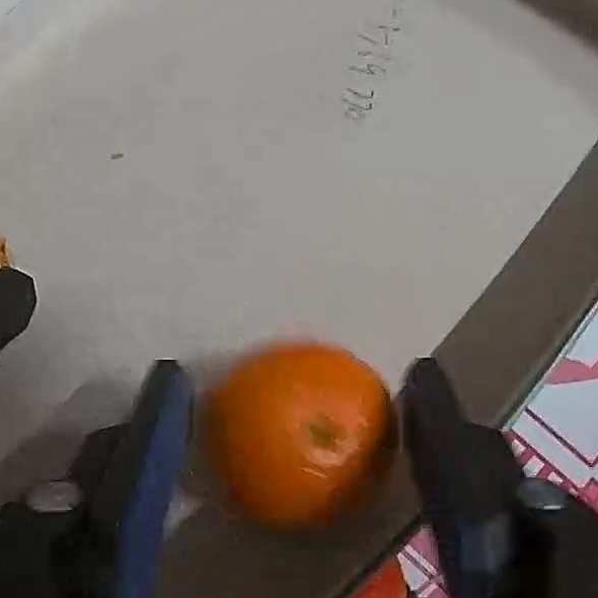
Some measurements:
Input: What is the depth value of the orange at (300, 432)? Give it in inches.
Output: The orange at (300, 432) has a depth from the camera of 4 inches.
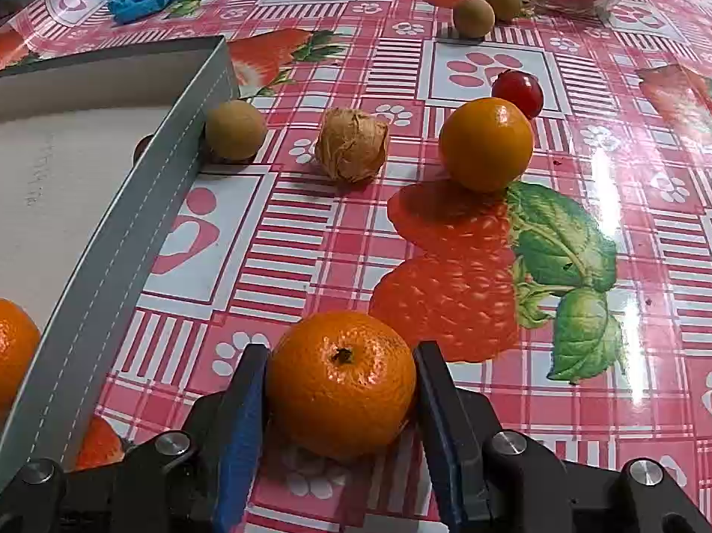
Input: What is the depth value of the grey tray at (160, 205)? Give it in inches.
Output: The grey tray at (160, 205) has a depth from the camera of 6 inches.
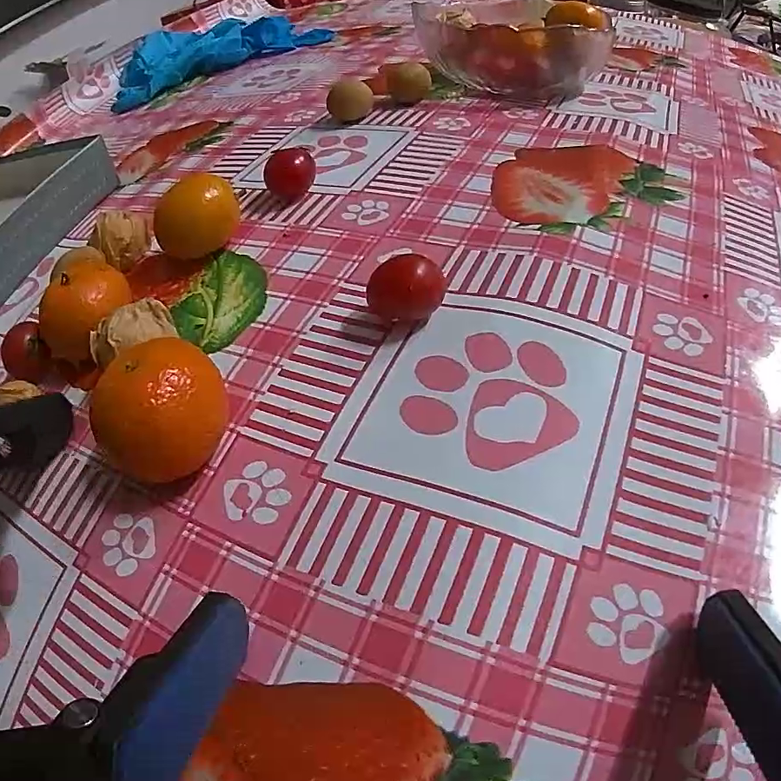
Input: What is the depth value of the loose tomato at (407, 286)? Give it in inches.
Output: The loose tomato at (407, 286) has a depth from the camera of 6 inches.
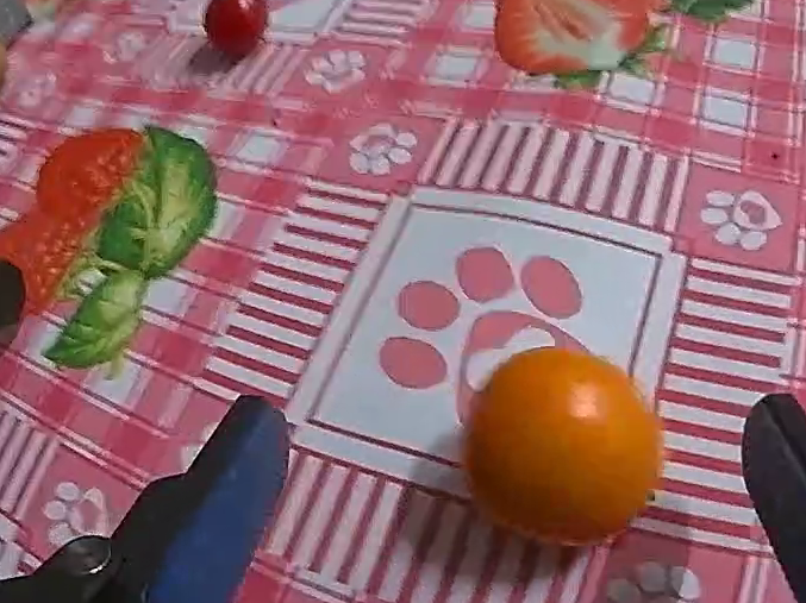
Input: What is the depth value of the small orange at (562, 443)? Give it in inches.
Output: The small orange at (562, 443) has a depth from the camera of 4 inches.
